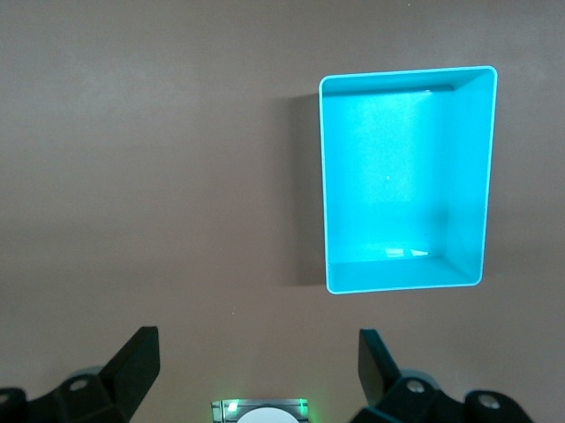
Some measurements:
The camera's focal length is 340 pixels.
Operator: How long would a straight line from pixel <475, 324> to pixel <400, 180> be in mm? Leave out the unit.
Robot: 327
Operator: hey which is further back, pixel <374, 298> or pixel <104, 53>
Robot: pixel <374, 298>
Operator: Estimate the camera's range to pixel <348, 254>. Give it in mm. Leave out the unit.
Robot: 624
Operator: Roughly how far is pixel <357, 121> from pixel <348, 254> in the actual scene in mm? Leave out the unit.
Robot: 235
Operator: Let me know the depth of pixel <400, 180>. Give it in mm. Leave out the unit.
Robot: 593
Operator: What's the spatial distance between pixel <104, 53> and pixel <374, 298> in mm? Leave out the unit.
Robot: 628
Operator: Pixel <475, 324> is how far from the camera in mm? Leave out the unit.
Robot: 655
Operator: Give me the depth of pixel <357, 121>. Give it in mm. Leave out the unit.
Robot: 569
